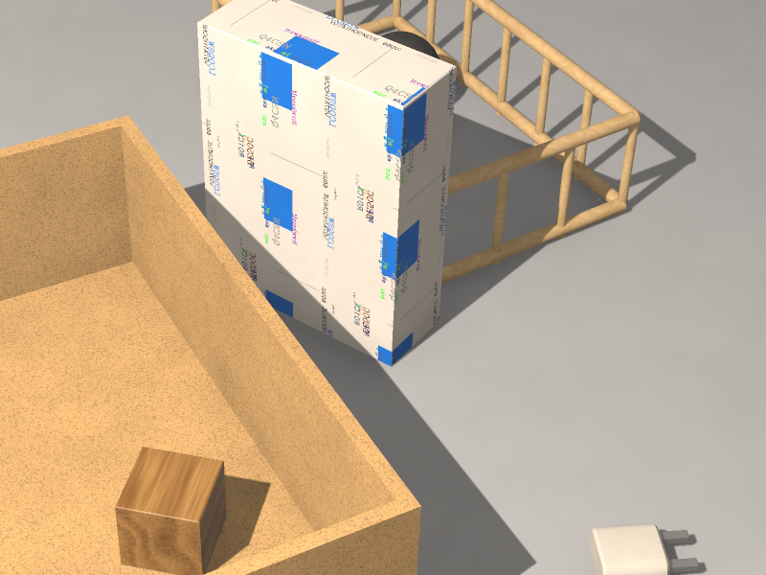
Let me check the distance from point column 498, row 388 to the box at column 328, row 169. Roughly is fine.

188 millimeters

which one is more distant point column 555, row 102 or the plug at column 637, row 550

Point column 555, row 102

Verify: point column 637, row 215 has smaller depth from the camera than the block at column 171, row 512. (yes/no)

No

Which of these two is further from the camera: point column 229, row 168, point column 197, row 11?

Point column 197, row 11

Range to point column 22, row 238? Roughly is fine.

1122 millimeters

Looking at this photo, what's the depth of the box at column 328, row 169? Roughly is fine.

1043 millimeters

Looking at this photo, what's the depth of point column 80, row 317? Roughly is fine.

1134 millimeters

